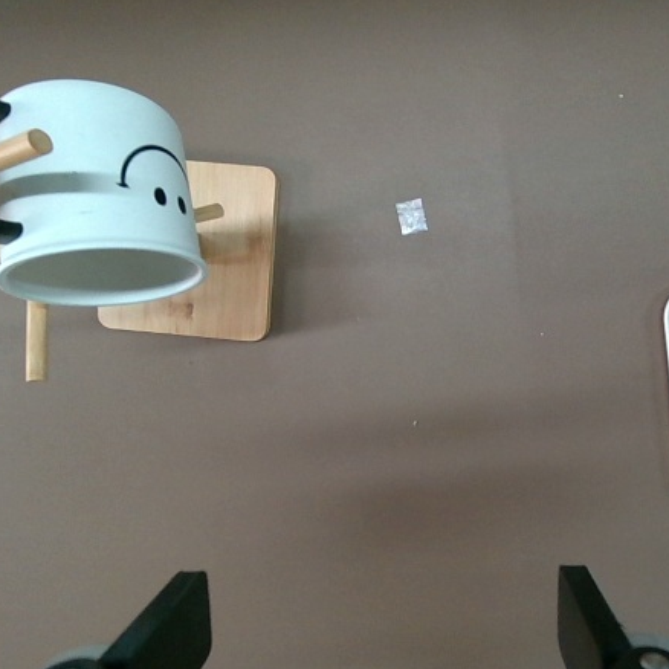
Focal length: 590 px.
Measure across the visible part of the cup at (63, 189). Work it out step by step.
True size ≈ 11.4 cm
Edge pixels: (53, 82), (74, 303)
Size in the image = √((74 − 53)² + (303 − 82)²) = 222 px
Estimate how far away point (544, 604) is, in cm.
57.6
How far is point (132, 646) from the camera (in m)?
0.115
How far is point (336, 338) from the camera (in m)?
0.557
